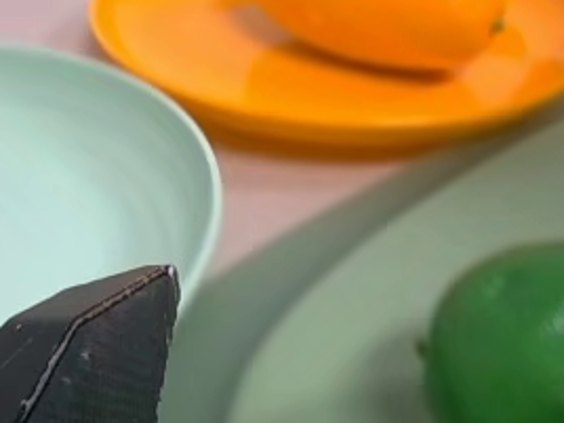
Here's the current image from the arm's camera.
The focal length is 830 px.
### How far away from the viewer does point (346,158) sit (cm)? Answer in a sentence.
The camera is separated from point (346,158) by 26.2 cm.

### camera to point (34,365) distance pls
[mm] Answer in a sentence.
Point (34,365) has a depth from the camera of 73 mm.

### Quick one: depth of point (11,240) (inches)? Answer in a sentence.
Seen from the camera, point (11,240) lies at a depth of 9.1 in.

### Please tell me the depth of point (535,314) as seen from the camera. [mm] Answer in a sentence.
The range from the camera to point (535,314) is 122 mm.

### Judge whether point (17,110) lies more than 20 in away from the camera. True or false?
false

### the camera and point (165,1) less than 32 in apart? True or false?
true

